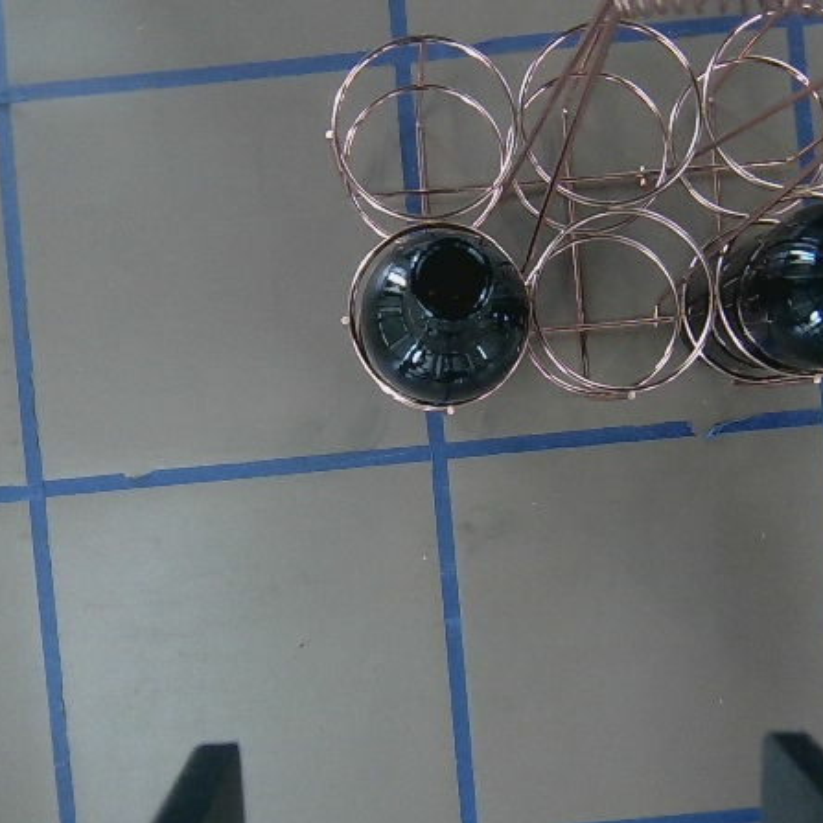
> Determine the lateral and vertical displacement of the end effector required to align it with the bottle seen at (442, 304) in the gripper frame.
left: 9 mm / up: 91 mm
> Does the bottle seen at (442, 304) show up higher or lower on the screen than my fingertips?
higher
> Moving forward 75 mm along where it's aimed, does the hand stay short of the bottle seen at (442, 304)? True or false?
true
